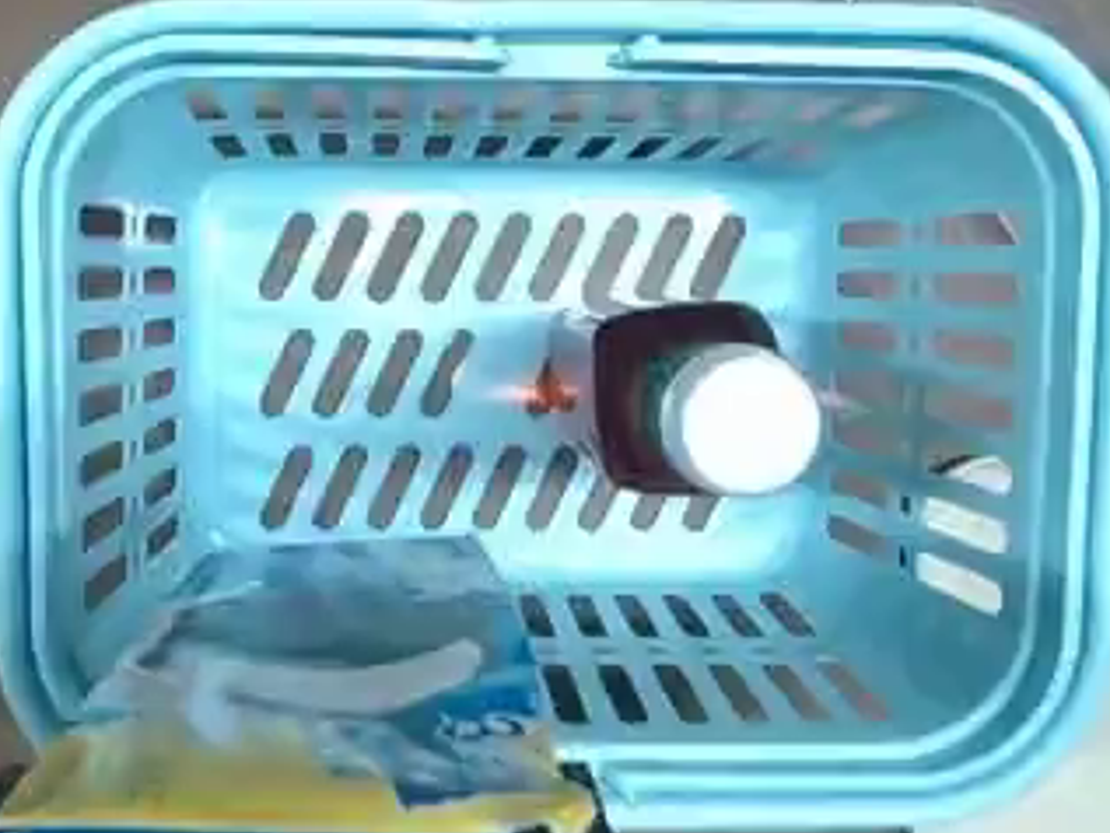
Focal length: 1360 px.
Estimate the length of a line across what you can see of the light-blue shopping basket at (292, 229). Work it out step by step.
Physical size ~ 21.7 cm
Edges: (562, 1), (562, 740)
Size in the image = 740 - 1 = 739 px
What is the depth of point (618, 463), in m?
0.421
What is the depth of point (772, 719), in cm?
42.3
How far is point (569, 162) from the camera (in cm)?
53.1
